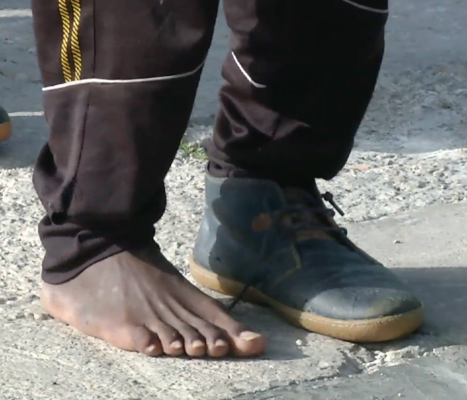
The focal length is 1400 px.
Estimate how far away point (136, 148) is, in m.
1.336
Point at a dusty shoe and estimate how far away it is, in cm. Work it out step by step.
Pixel: (298, 263)
Opposite edges: (207, 210), (416, 328)
Span in the image = √((416 − 207)² + (328 − 210)²) = 240 px
Real span ≈ 25.5 cm
Distance = focal length × real span / span in the image = 1400 × 25.5 / 240 = 148.8 cm
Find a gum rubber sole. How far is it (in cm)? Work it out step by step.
Pixel: (313, 319)
Opposite edges: (191, 274), (412, 332)
Span in the image = √((412 − 191)² + (332 − 274)²) = 228 px
Real span ≈ 23.0 cm
Distance = focal length × real span / span in the image = 1400 × 23.0 / 228 = 141.2 cm
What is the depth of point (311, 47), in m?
1.464
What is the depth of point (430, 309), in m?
1.509
